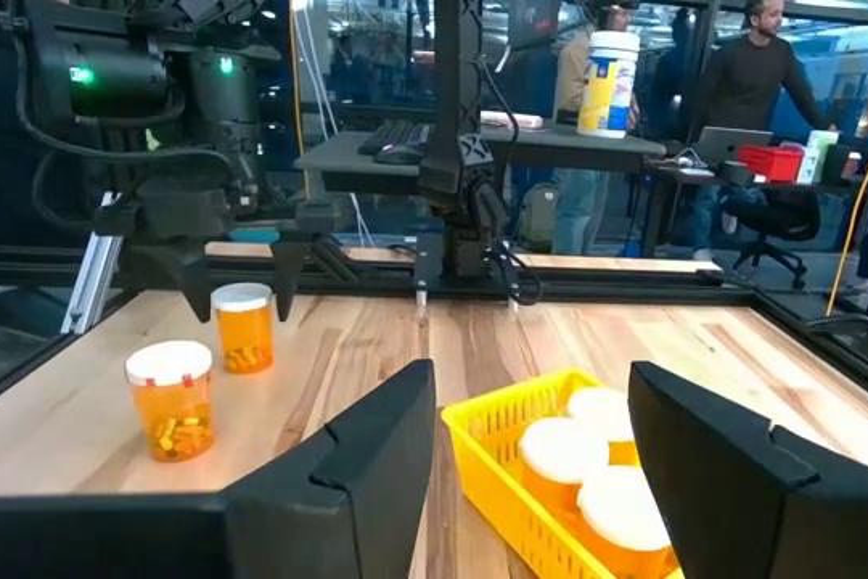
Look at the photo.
1. Tell me how much farther the gripper must advance to line up with the yellow basket located at (489, 420).
(A) 0.178 m
(B) 0.256 m
A
2. how should u move the fingers to reach the white cap located at (565, 449) (side, height, depth)
(A) left by 0.028 m; down by 0.117 m; forward by 0.128 m
(B) right by 0.028 m; down by 0.117 m; forward by 0.128 m
(C) left by 0.028 m; up by 0.117 m; forward by 0.128 m
(D) right by 0.028 m; up by 0.117 m; forward by 0.128 m
B
3. Left or right of the claw is the yellow basket located at (489, 420)?
(A) right
(B) left
B
4. Does pointing the jaws straight at the yellow basket located at (489, 420) require an upward or a downward shift in the gripper camera image?
(A) up
(B) down
B
